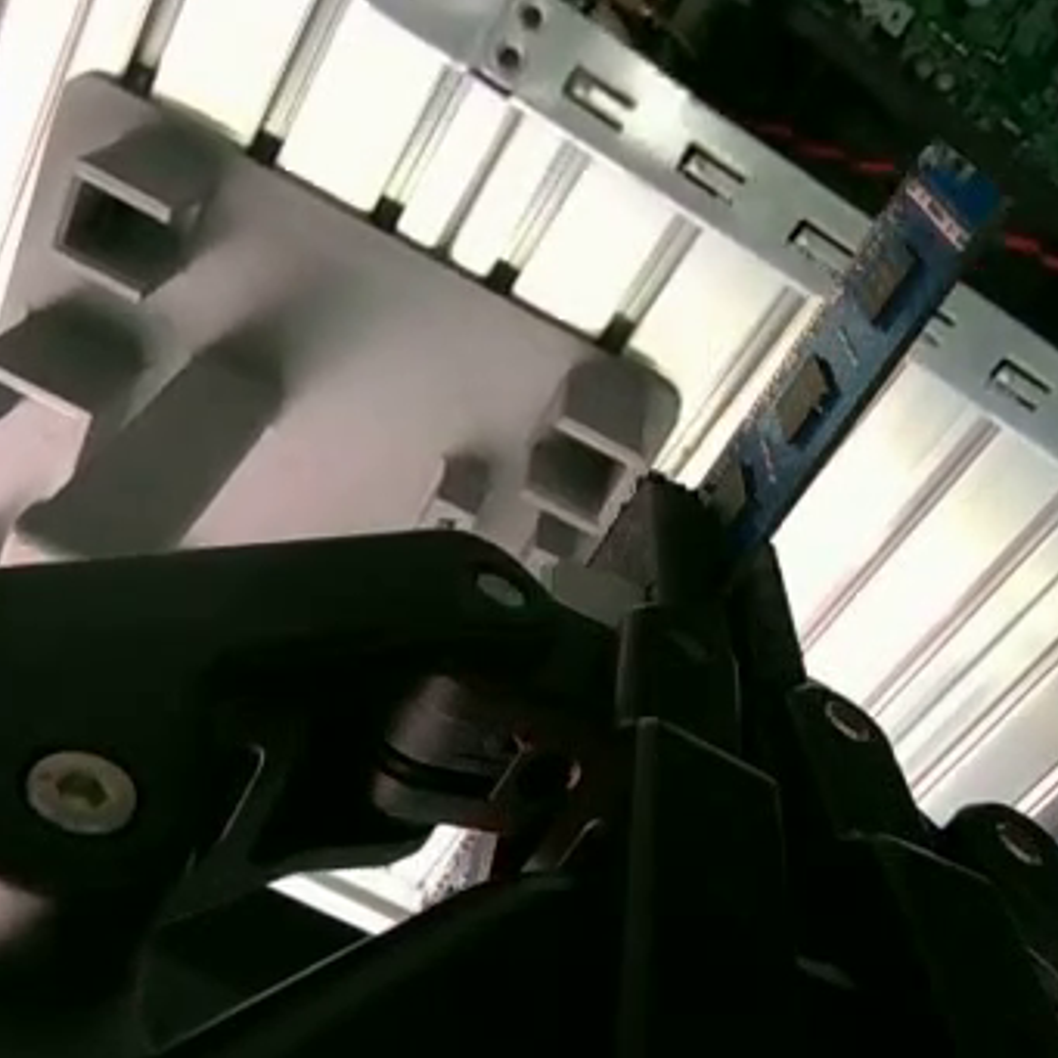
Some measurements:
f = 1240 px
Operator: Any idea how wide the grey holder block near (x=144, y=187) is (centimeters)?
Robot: 3.8 centimeters, roughly.
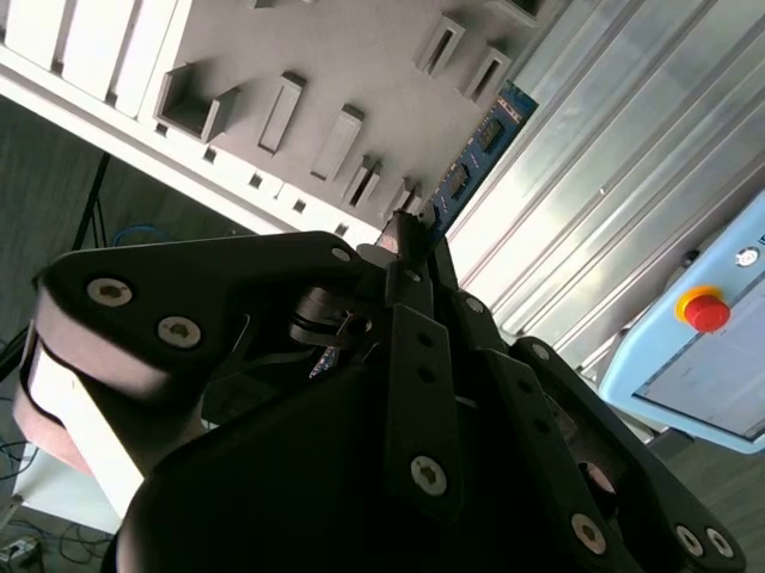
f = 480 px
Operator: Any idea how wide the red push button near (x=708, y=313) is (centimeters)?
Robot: 3.0 centimeters, roughly.
